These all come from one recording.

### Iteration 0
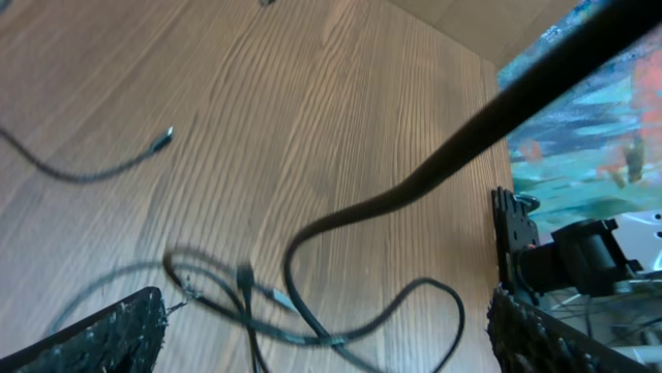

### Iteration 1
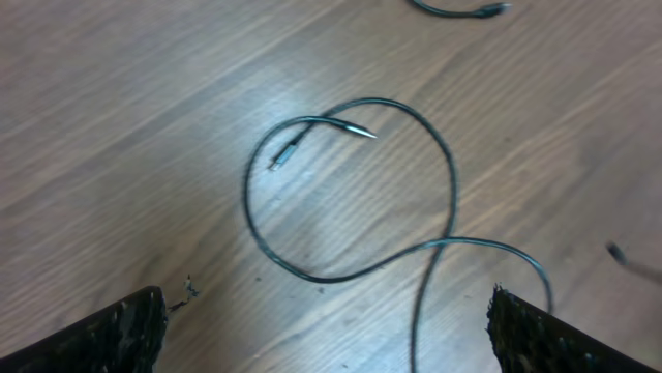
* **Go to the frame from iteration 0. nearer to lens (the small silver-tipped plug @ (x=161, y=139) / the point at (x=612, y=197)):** the small silver-tipped plug @ (x=161, y=139)
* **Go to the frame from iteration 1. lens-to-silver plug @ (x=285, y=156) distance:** 299 mm
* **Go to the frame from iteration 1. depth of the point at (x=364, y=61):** 318 mm
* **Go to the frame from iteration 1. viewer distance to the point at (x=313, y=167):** 306 mm
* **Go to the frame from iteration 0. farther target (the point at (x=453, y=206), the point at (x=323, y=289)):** the point at (x=453, y=206)
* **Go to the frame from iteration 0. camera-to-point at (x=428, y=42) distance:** 736 mm
